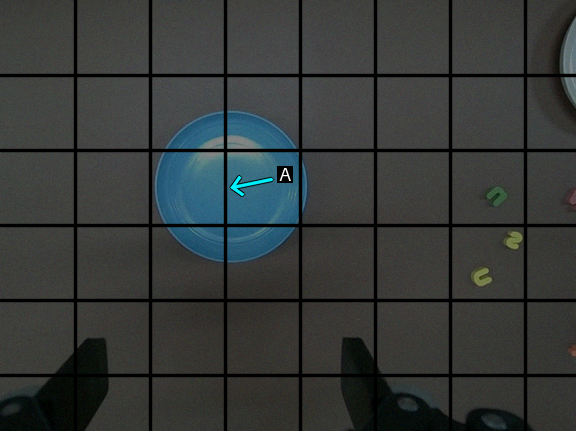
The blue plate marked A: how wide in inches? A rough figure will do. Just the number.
8
